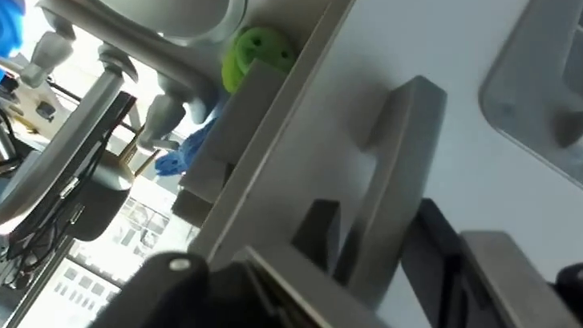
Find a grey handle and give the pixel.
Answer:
[409,133]

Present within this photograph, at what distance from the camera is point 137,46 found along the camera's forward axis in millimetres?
441

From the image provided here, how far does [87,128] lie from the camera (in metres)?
0.440

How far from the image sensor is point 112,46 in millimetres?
440

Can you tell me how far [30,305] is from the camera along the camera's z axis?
3.039 m

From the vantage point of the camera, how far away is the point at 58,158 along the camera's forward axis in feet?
1.391

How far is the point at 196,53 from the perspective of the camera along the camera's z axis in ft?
1.402

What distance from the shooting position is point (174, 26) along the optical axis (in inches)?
16.02

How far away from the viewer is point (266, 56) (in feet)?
1.135
